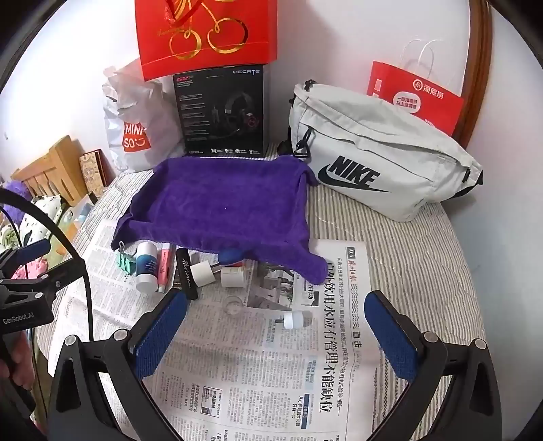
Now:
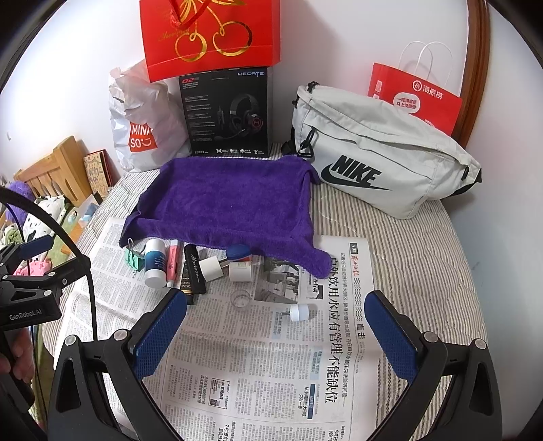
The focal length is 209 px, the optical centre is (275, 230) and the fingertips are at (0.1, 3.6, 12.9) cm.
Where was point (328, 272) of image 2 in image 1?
[324, 278]
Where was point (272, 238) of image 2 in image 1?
[266, 242]
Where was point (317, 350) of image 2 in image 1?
[312, 359]
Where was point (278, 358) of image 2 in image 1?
[271, 367]
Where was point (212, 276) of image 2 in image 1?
[203, 282]
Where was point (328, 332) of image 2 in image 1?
[323, 341]
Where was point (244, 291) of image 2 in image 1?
[237, 297]
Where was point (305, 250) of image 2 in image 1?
[301, 255]
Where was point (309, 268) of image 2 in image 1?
[304, 274]
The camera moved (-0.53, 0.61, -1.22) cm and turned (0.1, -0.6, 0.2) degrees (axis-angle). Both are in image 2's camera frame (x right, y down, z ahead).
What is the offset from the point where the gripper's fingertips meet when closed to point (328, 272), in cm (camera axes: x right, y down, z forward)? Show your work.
Same point in image 1: (324, 278)
Lens distortion: small
With the camera's turn undone = (324, 278) rotated by (-0.1, 0.6, -0.2) degrees = (327, 278)
Disparity in y = 278 - 272 = 6 px, too small to triangulate
Depth by eye: about 28.6 cm
Right of the camera: about 7.5 cm
Down from the camera: about 5.9 cm
Offset = (right, down, depth) - fingertips = (7.5, 5.9, 28.6) - (0.1, 3.6, 12.9) = (7.4, 2.3, 15.7) cm
Between the fingers? no
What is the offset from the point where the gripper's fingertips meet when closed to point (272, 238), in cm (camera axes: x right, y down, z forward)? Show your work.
Same point in image 1: (266, 242)
Lens distortion: small
With the camera's turn undone = (266, 242) rotated by (-0.1, 0.6, -0.2) degrees = (268, 242)
Disparity in x = 268 - 272 = -4 px, too small to triangulate
Depth by eye: about 29.8 cm
Right of the camera: about -0.6 cm
Down from the camera: about 1.2 cm
Offset = (right, down, depth) - fingertips = (-0.6, 1.2, 29.8) - (0.1, 3.6, 12.9) = (-0.7, -2.4, 16.9) cm
Between the fingers? no
